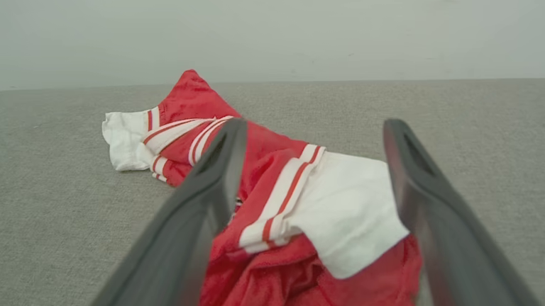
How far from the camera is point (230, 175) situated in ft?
0.308

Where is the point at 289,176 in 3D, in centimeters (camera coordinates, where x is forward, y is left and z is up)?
(23.2, -1.2, -1.5)

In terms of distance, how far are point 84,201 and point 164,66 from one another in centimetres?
44.5

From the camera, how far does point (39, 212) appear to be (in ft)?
1.006

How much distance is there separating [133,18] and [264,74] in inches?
10.40

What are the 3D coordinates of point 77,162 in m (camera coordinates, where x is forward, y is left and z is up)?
(0.358, 0.188, -0.008)

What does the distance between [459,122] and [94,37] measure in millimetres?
676

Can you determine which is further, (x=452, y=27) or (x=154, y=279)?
(x=452, y=27)

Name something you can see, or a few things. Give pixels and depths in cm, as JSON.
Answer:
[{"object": "garment", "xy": [292, 212], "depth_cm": 19.2}]

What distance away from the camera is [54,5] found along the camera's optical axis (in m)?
0.672

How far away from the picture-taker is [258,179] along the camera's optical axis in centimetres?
23.8

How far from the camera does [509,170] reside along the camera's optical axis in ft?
0.890

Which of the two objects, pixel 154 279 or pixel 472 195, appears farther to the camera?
pixel 472 195

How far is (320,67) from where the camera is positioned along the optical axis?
630 millimetres

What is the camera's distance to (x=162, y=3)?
62.1cm

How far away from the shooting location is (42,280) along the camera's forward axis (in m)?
0.253

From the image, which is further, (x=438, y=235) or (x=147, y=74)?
(x=147, y=74)
